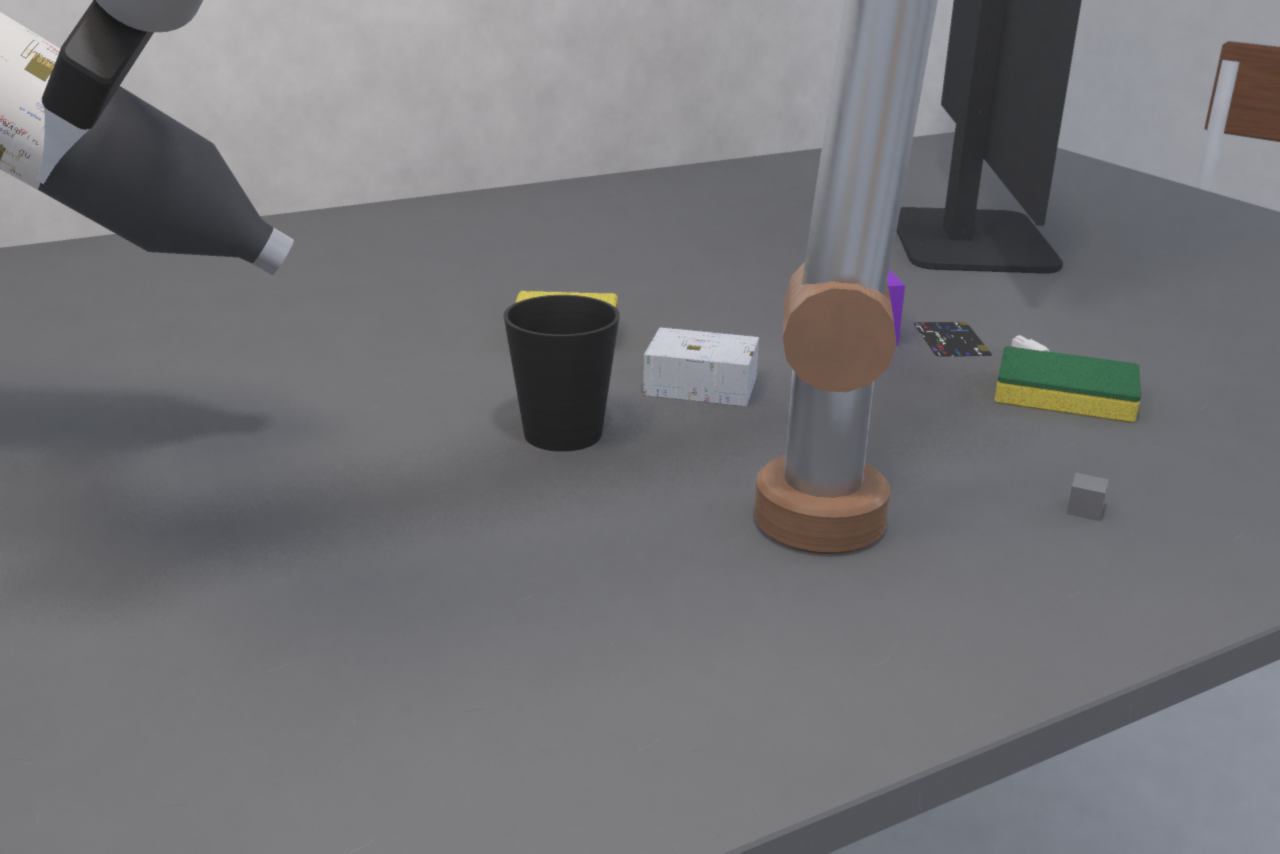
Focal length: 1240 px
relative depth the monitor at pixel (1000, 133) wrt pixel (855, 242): 57.5 cm
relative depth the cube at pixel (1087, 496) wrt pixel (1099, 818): -75.9 cm
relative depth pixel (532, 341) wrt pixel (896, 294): -23.4 cm
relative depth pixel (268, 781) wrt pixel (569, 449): -33.5 cm
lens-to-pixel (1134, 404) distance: 102.2 cm
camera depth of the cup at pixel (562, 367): 92.4 cm
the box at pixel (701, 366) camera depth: 103.8 cm
